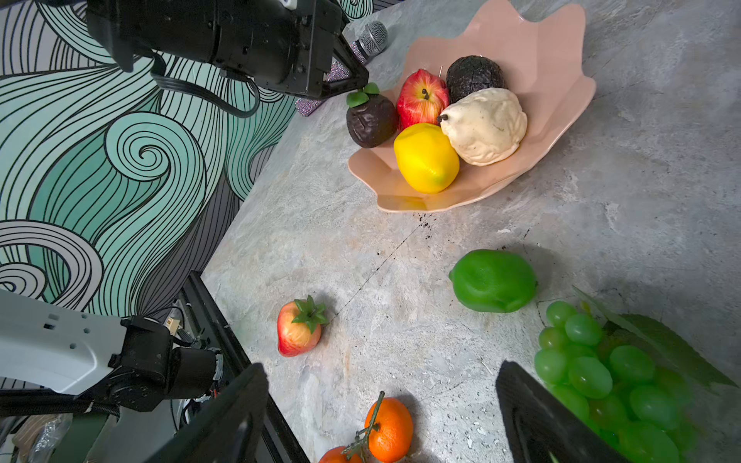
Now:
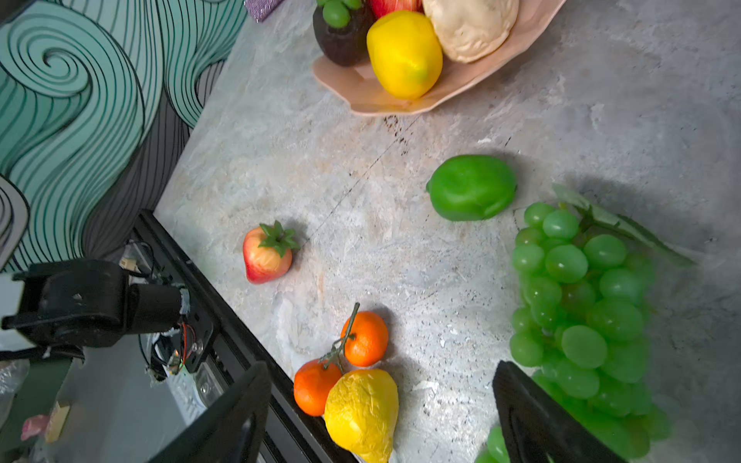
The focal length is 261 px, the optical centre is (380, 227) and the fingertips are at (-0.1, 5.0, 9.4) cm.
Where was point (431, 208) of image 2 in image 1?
[454, 295]
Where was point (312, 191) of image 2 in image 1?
[342, 266]
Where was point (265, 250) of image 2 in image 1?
[297, 326]
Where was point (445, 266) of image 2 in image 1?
[471, 356]
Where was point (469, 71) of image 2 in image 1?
[484, 173]
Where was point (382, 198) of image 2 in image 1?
[407, 279]
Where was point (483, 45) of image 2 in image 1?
[495, 155]
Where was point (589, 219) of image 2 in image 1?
[613, 324]
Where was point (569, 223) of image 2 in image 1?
[591, 329]
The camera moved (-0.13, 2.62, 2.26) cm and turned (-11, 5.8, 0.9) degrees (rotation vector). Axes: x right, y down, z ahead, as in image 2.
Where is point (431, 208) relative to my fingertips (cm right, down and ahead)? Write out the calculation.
In image 1: (454, 295)
Lens distortion: small, but non-square pixels can throw off triangulation
Depth by eye: about 24.6 cm
Right of the camera = (x - centre x) * depth / focal length = (431 - 380) * 24.6 / 261 = 4.8 cm
Down from the camera = (y - centre y) * depth / focal length = (208 - 227) * 24.6 / 261 = -1.8 cm
From the fingertips = (right, down, depth) - fingertips = (4.8, -1.8, 24.6) - (-0.1, 5.0, 9.4) = (4.9, -6.8, 15.2) cm
Would closing now pinch that exact spot? no
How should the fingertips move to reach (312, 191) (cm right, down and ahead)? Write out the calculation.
In image 1: (342, 266)
Lens distortion: small, but non-square pixels can throw off triangulation
Depth by eye: about 33.0 cm
Right of the camera: about -8.7 cm
Down from the camera: about -4.3 cm
From the fingertips = (right, down, depth) - fingertips = (-8.7, -4.3, 33.0) - (-0.1, 5.0, 9.4) = (-8.6, -9.3, 23.6) cm
Would closing now pinch that exact spot? no
